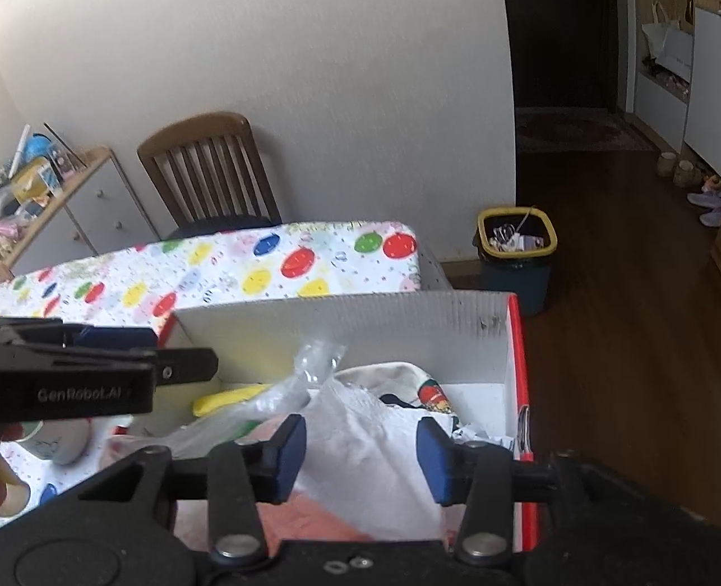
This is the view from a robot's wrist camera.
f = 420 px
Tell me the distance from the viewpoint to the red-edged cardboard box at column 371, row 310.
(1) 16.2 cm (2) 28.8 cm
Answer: 2
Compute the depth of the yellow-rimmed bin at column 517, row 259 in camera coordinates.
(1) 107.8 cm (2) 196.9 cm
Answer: 1
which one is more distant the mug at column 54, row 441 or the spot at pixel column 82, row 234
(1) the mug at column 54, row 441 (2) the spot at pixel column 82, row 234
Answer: 2
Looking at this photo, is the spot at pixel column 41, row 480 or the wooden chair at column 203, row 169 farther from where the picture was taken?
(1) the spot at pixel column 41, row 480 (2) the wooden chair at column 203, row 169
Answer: 2
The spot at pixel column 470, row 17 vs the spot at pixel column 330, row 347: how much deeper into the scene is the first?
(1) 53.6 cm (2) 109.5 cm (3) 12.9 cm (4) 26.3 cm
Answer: 1
